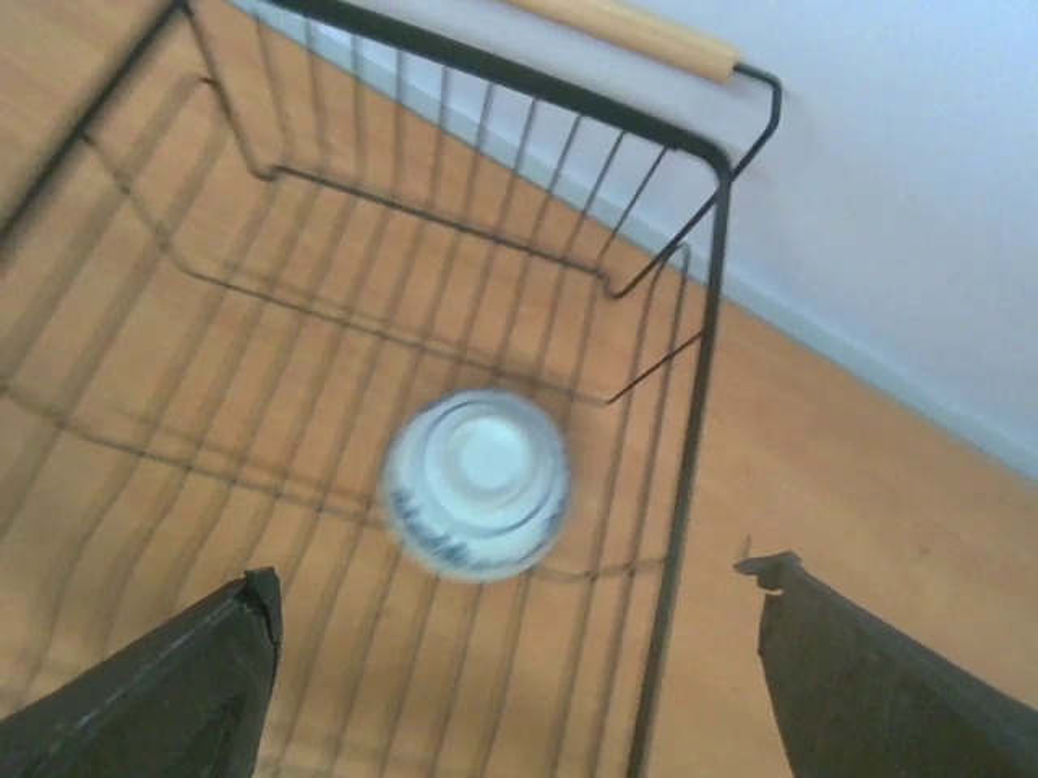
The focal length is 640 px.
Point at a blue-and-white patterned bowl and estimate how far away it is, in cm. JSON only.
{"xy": [477, 469], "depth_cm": 34.7}
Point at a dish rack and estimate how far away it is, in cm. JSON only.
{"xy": [286, 235], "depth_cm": 44.8}
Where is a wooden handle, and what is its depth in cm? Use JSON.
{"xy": [675, 44], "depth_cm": 31.7}
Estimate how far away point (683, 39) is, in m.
0.317
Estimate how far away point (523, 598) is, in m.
0.393
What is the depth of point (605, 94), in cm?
38.6
